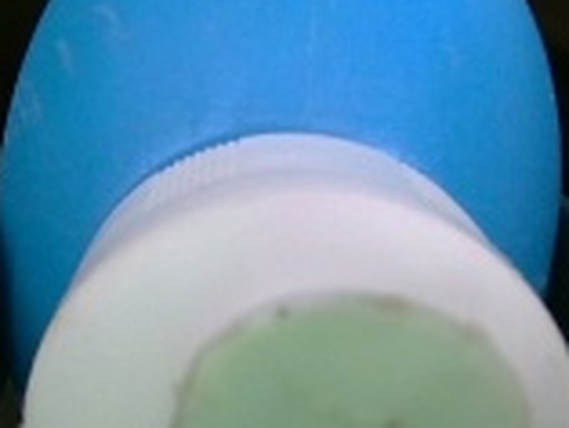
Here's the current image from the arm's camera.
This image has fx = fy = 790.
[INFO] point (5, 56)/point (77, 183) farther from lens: Point (5, 56).
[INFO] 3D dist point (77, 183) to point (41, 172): 0.2 inches.
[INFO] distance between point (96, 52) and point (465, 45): 1.4 inches.
